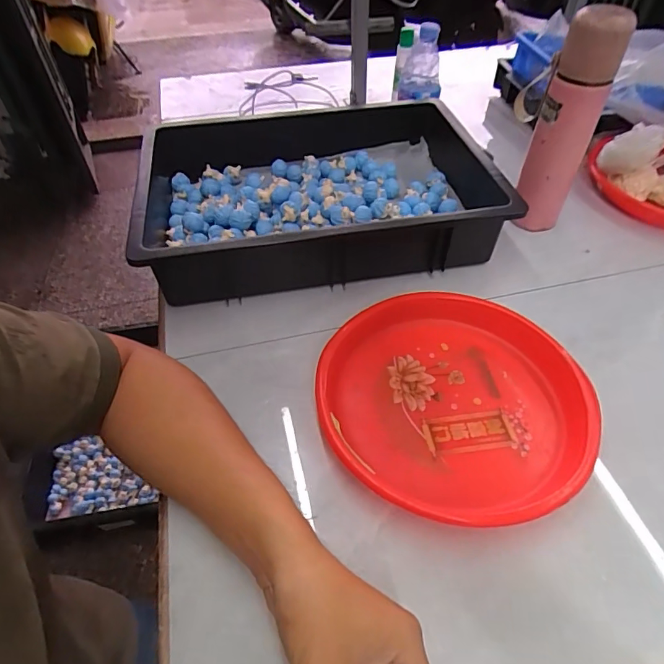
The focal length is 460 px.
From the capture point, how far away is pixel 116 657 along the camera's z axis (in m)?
0.410

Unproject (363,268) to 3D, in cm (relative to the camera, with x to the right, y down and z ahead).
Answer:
(3.9, -7.7, 55.9)

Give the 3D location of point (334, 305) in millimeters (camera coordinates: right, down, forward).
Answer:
(3, -32, 552)

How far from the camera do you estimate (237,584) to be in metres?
0.363

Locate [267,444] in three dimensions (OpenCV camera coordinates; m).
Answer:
(-0.061, 0.105, 0.429)

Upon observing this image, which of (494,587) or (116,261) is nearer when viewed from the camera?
(494,587)

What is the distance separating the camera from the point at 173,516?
395 millimetres

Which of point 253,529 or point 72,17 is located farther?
point 72,17

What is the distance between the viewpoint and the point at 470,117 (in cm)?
96.2

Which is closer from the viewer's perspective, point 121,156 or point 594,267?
point 594,267

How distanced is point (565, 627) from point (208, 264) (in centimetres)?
45.3

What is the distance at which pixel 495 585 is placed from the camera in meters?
0.355

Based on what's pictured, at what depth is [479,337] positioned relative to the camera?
50.3 cm

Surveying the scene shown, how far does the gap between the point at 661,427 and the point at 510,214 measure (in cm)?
26.4

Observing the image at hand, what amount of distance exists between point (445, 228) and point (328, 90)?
1.852 ft

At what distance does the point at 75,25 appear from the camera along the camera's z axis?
2094mm

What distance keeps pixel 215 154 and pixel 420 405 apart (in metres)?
0.489

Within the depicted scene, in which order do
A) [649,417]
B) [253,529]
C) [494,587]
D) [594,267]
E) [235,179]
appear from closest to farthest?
[253,529] → [494,587] → [649,417] → [594,267] → [235,179]

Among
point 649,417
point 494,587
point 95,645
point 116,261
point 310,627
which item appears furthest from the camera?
point 116,261

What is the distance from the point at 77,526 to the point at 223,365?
0.818 m

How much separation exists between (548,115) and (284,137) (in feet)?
1.173

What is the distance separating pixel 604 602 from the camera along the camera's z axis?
0.345 m

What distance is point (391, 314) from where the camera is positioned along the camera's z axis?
1.684 feet
